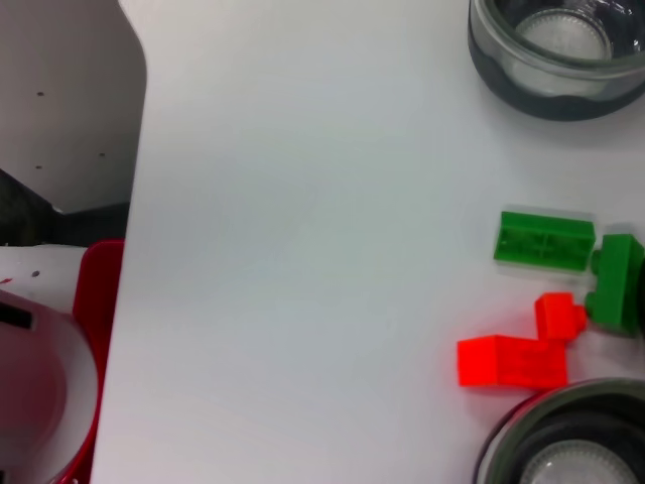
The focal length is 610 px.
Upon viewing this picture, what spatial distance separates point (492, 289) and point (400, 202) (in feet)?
0.160

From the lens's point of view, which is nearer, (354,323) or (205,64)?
(354,323)

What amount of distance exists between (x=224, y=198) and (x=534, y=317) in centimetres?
12.9

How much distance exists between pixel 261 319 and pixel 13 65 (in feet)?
1.780

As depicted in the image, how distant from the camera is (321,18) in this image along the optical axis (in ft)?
0.884

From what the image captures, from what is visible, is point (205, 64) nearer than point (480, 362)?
No

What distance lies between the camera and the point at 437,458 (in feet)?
0.695

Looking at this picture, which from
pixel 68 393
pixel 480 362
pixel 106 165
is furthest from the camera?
pixel 106 165

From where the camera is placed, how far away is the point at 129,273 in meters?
0.245

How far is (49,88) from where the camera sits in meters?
0.680

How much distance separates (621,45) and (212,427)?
0.715ft

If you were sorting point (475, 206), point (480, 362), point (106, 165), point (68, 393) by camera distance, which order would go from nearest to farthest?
point (480, 362), point (475, 206), point (68, 393), point (106, 165)

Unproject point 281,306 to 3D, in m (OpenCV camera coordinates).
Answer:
(-0.018, 0.024, 0.234)

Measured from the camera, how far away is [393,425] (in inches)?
8.53

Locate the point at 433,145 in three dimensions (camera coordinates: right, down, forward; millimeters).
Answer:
(43, -40, 247)

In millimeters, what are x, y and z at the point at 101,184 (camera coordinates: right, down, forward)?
(-340, -91, 919)

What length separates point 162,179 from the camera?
0.838ft

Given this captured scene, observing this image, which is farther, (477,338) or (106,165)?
(106,165)

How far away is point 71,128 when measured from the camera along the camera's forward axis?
2.511 feet

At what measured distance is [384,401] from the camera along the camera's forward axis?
0.219 m

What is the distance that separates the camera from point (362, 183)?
246mm

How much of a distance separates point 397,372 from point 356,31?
14.6 centimetres

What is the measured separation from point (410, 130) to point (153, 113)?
11.1 cm
